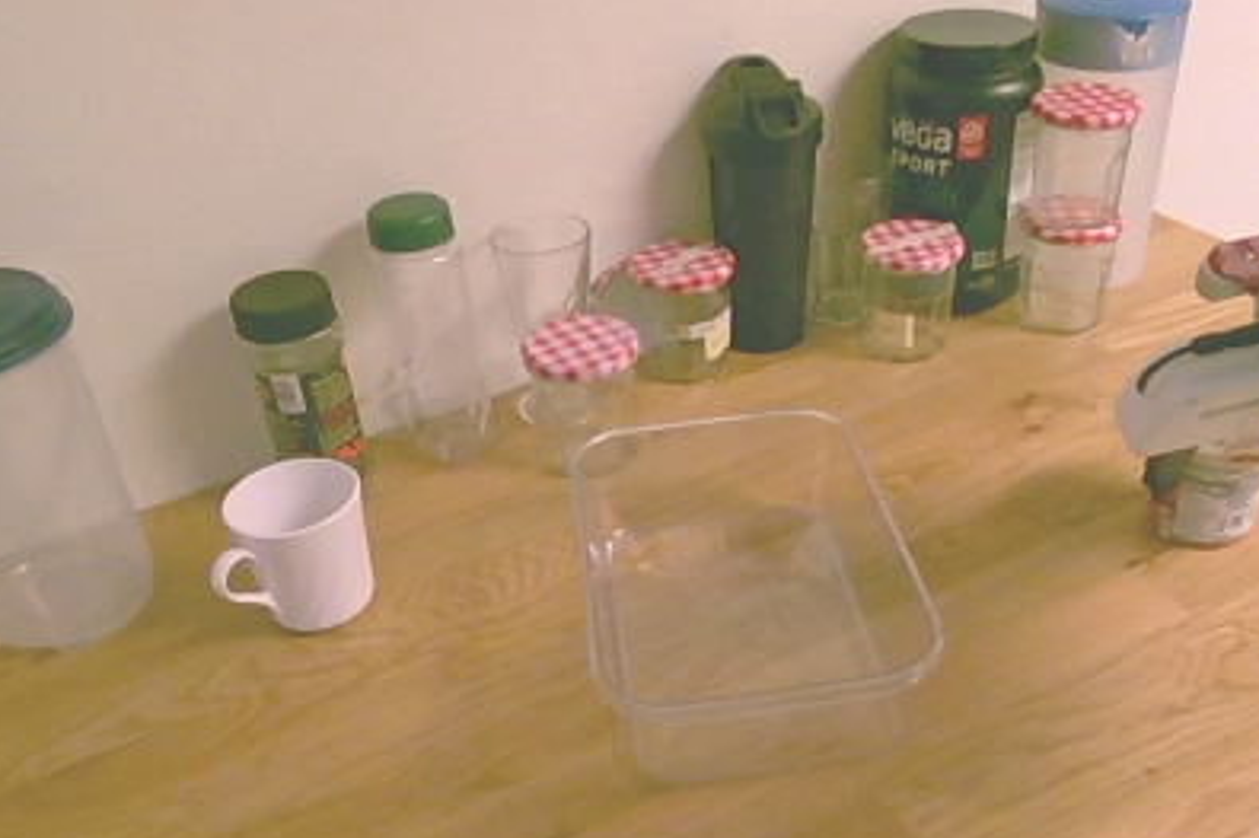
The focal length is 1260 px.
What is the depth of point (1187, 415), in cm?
67.5
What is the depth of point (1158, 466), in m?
0.781
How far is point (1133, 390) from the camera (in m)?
0.689
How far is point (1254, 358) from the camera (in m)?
0.655
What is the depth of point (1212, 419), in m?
0.686
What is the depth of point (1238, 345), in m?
0.642
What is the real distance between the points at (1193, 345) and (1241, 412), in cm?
7.2
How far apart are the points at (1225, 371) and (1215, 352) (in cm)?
1.6
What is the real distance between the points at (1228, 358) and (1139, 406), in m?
0.052
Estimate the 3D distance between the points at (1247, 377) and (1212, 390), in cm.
1.9
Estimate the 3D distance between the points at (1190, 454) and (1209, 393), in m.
0.096
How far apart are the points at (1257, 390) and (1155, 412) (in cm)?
5.3
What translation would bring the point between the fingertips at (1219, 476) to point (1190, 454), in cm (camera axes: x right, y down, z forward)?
-4.8, -1.0, -7.4
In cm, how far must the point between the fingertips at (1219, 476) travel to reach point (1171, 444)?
13.5
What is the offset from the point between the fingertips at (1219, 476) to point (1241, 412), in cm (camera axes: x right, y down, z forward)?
-4.3, -3.0, -13.0
